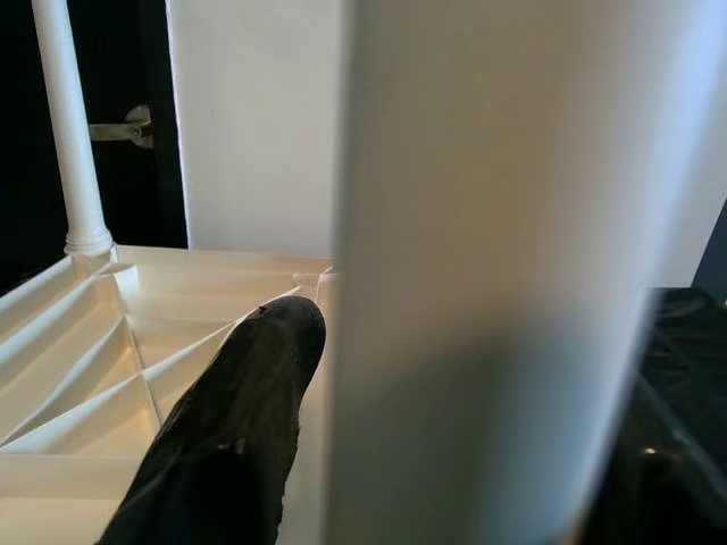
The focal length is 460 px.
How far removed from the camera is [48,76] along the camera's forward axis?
0.50 m

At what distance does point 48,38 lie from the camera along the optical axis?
488 millimetres

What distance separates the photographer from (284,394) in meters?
0.07

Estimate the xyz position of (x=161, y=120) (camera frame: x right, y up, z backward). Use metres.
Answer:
(-0.264, 0.192, -0.598)

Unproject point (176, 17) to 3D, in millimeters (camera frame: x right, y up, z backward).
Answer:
(-230, 309, -562)

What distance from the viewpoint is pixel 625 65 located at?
0.06 m

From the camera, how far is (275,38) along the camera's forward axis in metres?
0.57

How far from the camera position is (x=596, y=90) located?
64 millimetres

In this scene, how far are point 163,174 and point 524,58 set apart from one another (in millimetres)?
640

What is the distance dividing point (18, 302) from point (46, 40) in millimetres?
284

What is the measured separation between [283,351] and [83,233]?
22.15 inches

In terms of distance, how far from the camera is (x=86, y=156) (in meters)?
0.54

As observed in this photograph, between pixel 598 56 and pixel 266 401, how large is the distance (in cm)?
6.7

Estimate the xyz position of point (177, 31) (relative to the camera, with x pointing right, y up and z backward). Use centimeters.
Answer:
(-23.2, 29.6, -56.9)

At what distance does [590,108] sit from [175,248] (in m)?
0.64

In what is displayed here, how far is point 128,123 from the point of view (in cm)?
71.2

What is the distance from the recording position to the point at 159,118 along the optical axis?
0.60m
